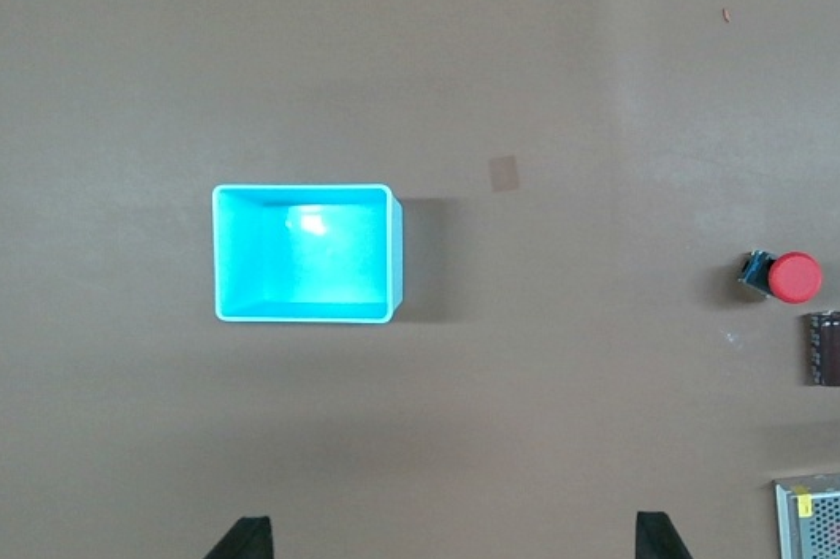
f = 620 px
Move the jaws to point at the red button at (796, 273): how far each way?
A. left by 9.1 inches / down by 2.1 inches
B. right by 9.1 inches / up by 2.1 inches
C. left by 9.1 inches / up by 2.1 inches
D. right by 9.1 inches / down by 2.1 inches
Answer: B.
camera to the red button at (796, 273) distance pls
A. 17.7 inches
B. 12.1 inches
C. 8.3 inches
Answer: A.
